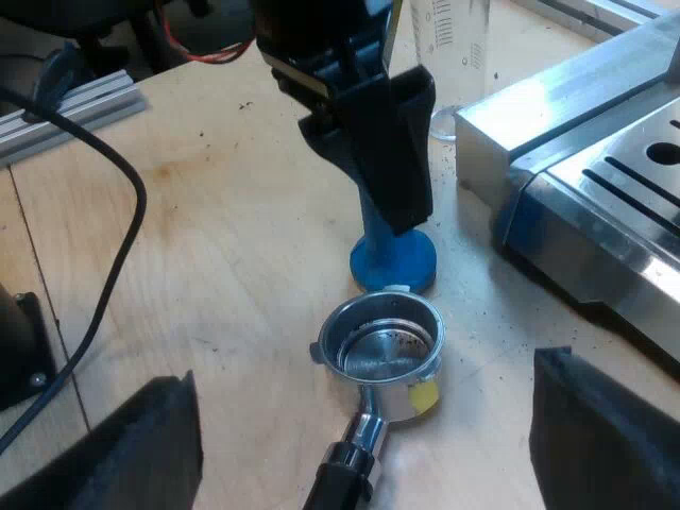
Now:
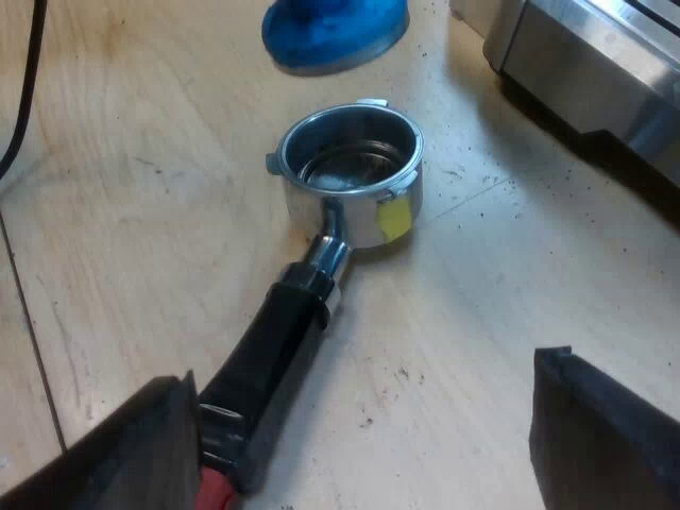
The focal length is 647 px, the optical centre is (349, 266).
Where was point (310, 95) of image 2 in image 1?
[341, 267]
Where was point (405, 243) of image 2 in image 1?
[434, 410]
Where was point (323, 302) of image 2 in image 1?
[366, 478]
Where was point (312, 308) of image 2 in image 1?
[358, 486]
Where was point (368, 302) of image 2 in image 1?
[405, 469]
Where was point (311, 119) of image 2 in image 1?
[345, 307]
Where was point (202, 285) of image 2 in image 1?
[258, 458]
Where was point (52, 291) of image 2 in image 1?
hidden
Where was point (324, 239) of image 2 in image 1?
[363, 417]
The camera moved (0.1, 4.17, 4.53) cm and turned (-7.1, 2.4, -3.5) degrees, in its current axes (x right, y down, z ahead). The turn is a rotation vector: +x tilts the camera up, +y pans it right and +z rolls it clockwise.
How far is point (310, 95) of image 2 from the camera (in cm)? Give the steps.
Same point in image 1: (341, 267)
Lens distortion: small
With the camera's turn undone = (341, 267) rotated by (7.1, -2.4, 3.5) degrees = (316, 185)
Disparity in y = 185 - 95 = 90 px
Pixels from centre = 185 - 266 = -81 px
Depth = (focal length · move down - pixels from centre · move ahead) / disparity = (647 · 4.17 - (-81) · 4.53) / 90 = (2697.99 - (-366.93)) / 90 = 3064.92 / 90 = 34.1 cm
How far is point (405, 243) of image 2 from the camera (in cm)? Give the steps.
Same point in image 1: (434, 410)
Lens distortion: small
With the camera's turn undone = (434, 410) rotated by (7.1, -2.4, 3.5) degrees = (399, 331)
Disparity in y = 331 - 243 = 88 px
Pixels from centre = 331 - 266 = 65 px
Depth = (focal length · move down - pixels from centre · move ahead) / disparity = (647 · 4.17 - 65 · 4.53) / 88 = (2697.99 - 294.45) / 88 = 2403.54 / 88 = 27.3 cm
